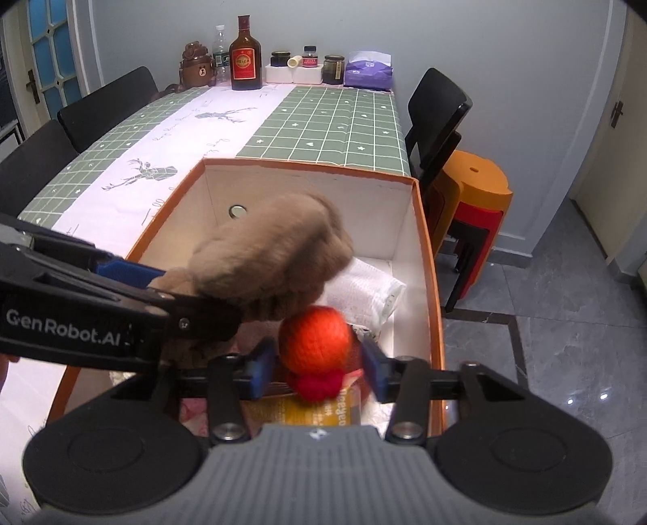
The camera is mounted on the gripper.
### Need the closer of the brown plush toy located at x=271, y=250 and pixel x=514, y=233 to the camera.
The brown plush toy located at x=271, y=250 is the nearer one.

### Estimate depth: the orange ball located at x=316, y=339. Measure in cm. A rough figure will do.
Close to 13 centimeters.

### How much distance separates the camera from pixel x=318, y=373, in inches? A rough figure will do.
I'd say 5 inches.

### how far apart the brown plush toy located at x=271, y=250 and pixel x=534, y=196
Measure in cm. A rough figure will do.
roughly 140 centimeters

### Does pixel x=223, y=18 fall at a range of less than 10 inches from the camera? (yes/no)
No

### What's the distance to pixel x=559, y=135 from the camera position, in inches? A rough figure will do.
The camera is 33 inches from pixel x=559, y=135.

